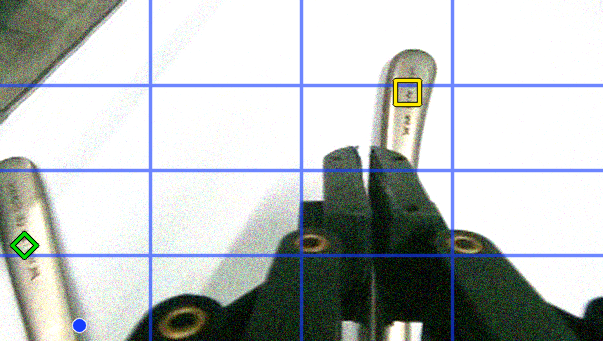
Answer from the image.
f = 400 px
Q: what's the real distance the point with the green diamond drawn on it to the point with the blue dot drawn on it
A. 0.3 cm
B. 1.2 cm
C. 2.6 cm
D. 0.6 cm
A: C
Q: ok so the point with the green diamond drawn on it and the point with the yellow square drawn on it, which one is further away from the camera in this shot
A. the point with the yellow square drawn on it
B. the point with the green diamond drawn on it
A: A
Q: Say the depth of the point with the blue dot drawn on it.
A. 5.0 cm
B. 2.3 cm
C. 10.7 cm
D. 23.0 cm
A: C
